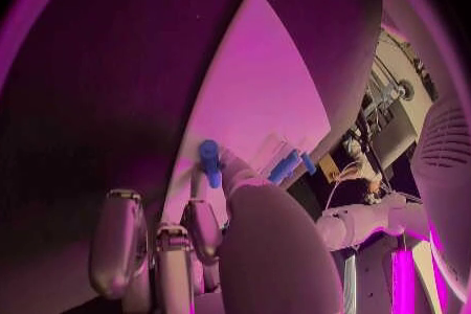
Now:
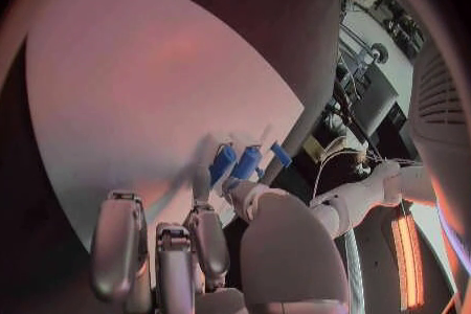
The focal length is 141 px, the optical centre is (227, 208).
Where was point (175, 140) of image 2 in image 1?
[259, 127]
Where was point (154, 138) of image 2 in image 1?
[252, 121]
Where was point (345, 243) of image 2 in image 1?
[345, 265]
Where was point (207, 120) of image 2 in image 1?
[278, 122]
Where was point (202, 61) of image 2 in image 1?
[291, 85]
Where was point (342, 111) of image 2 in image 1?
[362, 138]
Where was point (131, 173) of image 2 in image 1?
[230, 137]
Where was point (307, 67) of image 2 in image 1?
[341, 98]
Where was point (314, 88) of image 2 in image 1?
[342, 114]
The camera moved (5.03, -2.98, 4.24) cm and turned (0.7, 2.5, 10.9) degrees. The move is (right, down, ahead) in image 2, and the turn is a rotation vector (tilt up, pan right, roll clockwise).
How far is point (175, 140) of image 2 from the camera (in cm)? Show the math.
Same point in image 1: (259, 127)
Lens distortion: too large to triangulate
Depth ~ 9.1 cm
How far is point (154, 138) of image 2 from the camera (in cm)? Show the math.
Same point in image 1: (252, 121)
Lens distortion: too large to triangulate
Depth ~ 7.7 cm
